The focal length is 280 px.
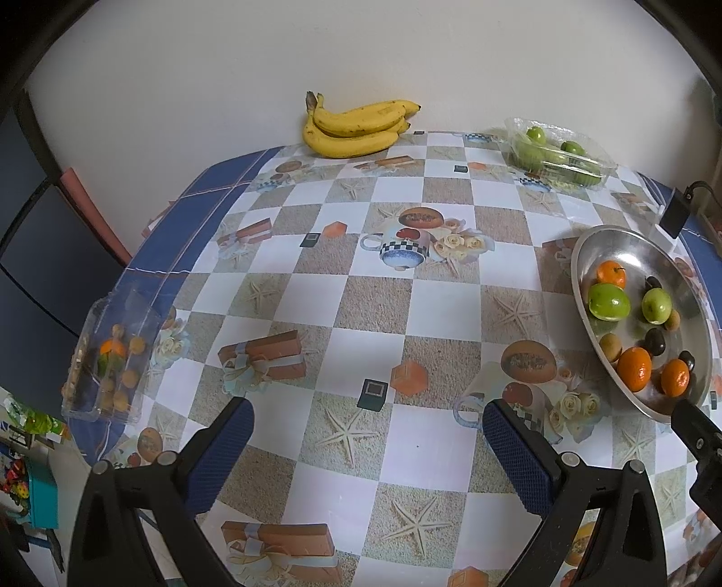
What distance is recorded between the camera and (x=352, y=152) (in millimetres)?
412

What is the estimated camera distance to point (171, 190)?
2.167 feet

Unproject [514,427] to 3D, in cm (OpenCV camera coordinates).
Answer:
(5.1, 3.8, 8.0)

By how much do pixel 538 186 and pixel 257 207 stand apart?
0.430m

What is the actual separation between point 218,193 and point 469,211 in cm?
47.0

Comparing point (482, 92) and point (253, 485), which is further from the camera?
point (482, 92)

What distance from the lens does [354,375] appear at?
227 millimetres

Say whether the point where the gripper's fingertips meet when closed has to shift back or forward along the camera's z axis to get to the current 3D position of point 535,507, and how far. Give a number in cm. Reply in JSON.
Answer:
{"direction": "back", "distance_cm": 7.3}

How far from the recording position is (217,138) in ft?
1.685

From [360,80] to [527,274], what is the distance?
1.508ft

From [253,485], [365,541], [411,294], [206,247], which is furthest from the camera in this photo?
[206,247]

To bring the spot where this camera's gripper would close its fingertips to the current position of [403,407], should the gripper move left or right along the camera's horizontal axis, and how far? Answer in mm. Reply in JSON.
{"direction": "right", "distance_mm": 29}

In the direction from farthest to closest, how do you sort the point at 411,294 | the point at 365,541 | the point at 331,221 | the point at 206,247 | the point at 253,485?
the point at 206,247 → the point at 331,221 → the point at 411,294 → the point at 253,485 → the point at 365,541

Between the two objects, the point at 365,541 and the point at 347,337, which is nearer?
the point at 365,541

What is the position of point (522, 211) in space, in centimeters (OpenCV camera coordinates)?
(19.8, -13.4, 29.1)

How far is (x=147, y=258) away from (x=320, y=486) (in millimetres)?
515

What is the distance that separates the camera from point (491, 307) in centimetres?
23.7

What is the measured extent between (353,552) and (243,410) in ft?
0.495

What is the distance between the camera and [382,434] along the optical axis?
0.647 feet

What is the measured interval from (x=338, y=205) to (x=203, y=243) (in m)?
0.225

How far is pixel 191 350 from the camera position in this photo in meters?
0.272

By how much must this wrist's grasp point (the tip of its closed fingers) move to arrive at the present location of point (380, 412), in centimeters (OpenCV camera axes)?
(1.1, 3.9, 7.6)

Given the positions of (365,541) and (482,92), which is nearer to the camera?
(365,541)

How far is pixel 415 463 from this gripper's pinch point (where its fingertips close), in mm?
96

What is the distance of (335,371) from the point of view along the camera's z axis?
232 mm

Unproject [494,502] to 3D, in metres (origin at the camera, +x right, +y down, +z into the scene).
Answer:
(0.093, 0.134, 0.153)

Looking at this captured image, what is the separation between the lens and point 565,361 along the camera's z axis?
196 millimetres
